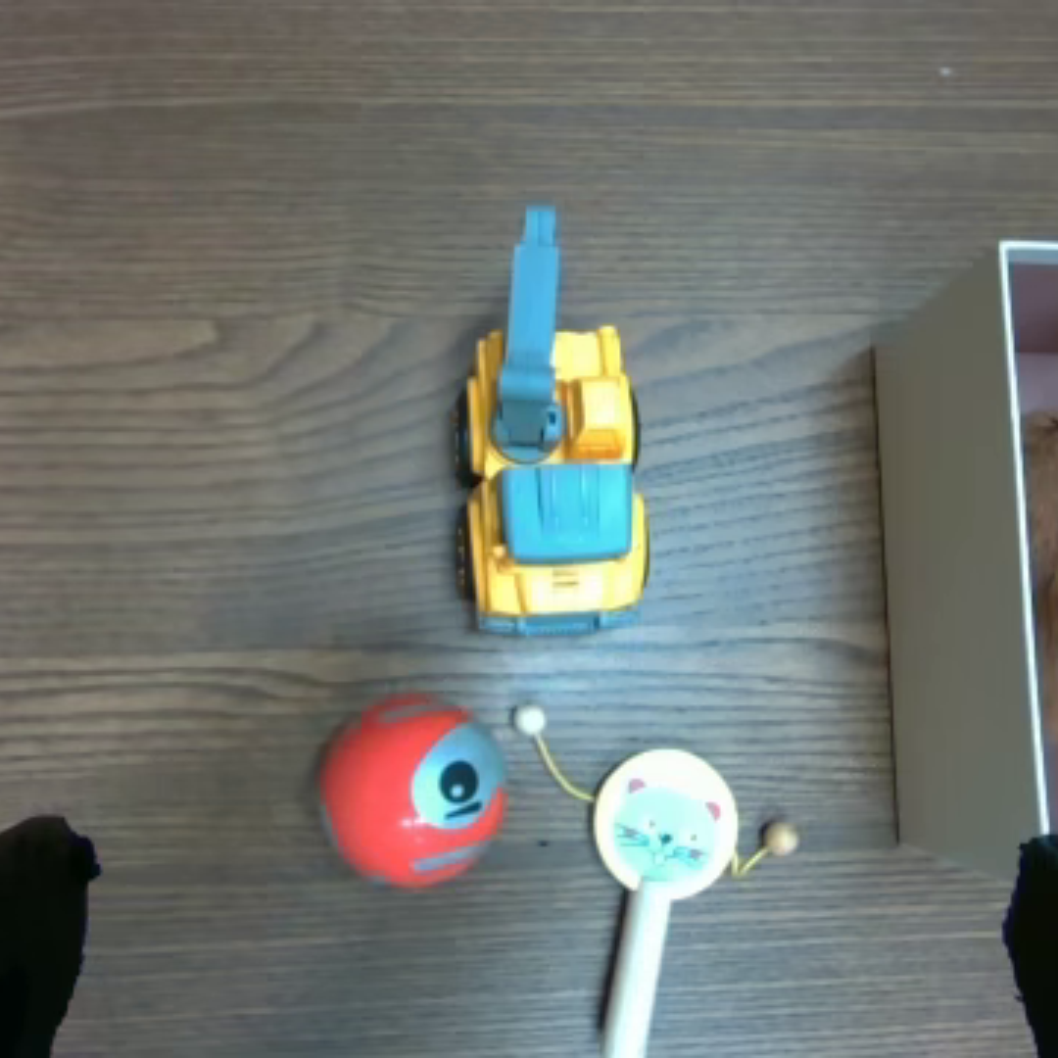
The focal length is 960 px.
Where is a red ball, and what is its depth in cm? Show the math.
Pixel: (415, 759)
Edges: (412, 695), (412, 886)
Apparent size = 886 - 695 = 191 px
True size ≈ 5.6 cm
Distance = focal length · true size / apparent size = 960 · 5.6 / 191 = 28.1 cm
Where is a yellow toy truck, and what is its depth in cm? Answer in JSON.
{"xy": [545, 421], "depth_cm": 28.3}
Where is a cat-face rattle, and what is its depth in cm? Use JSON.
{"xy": [662, 818], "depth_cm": 33.0}
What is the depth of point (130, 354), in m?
0.348
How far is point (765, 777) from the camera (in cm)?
34.6
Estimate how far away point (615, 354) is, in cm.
30.9
